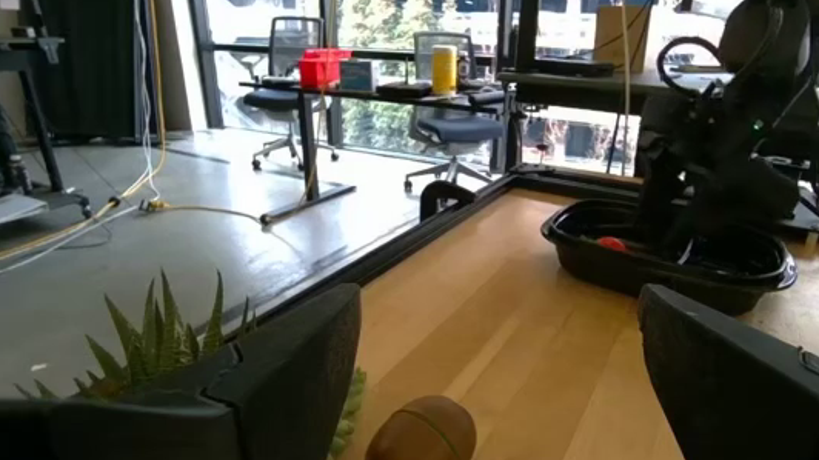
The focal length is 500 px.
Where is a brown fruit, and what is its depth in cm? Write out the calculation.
Position in the image: (424, 445)
Edge pixels: (370, 444), (474, 444)
Size in pixels = 474 − 370 = 104 px
True size ≈ 5.7 cm
Distance from the camera = focal length × true size ÷ size in pixels = 500 × 5.7 ÷ 104 = 27.4 cm
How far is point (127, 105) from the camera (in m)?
3.522
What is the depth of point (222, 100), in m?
4.116
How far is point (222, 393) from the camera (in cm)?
6.1
